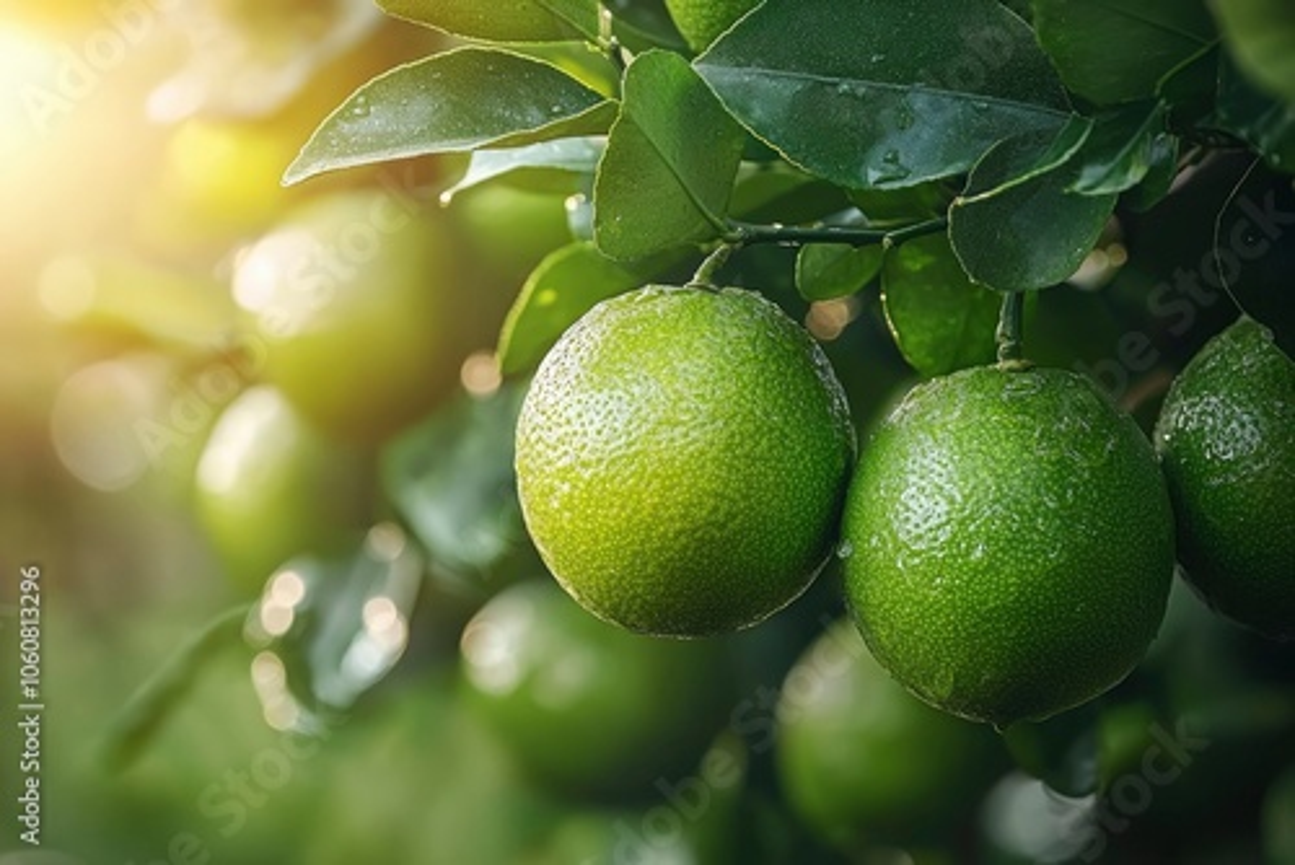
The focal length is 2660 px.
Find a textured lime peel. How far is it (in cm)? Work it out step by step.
Pixel: (1008, 542)
Opposite edges: (1006, 371), (1008, 723)
Size in pixels = √((1008 - 1006)² + (723 - 371)²) = 352 px
Real size ≈ 5.7 cm
Depth = focal length × real size / size in pixels = 2660 × 5.7 / 352 = 43.1 cm
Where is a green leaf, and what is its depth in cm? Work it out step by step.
Pixel: (451, 112)
Opposite edges: (288, 167), (599, 94)
Size in pixels = √((599 - 288)² + (167 - 94)²) = 319 px
Real size ≈ 5.3 cm
Depth = focal length × real size / size in pixels = 2660 × 5.3 / 319 = 44.2 cm
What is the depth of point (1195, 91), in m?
0.42
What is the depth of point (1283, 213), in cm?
43.3
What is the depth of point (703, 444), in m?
0.43
